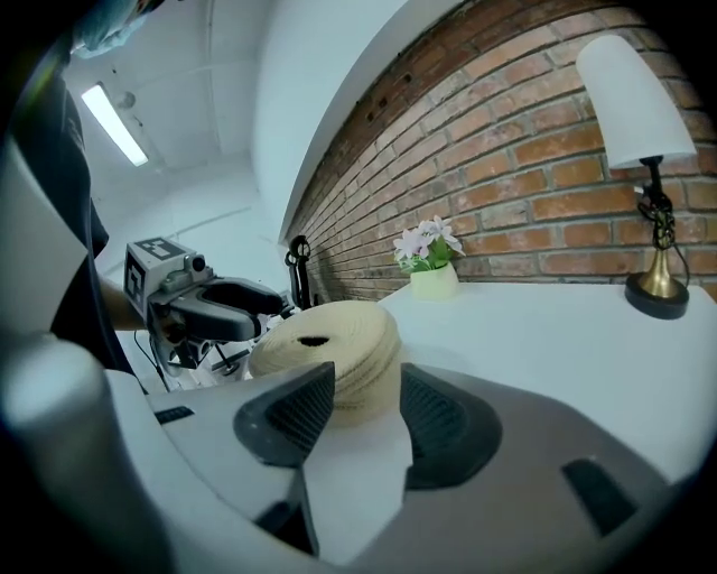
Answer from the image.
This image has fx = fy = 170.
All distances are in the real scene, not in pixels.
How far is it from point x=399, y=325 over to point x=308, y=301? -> 38.1 inches
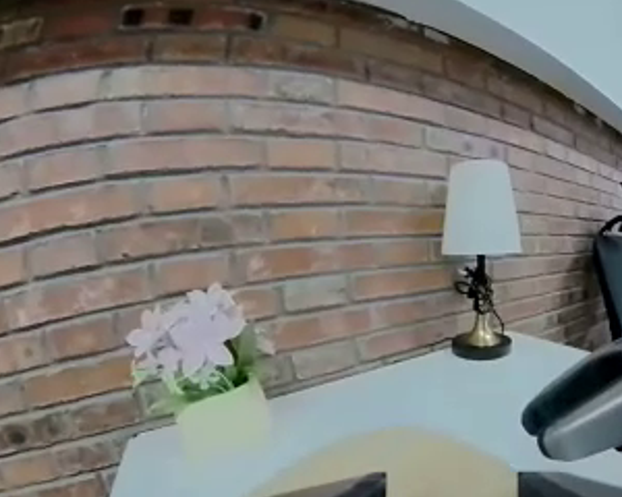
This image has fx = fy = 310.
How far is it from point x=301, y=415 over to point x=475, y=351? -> 13.7 inches
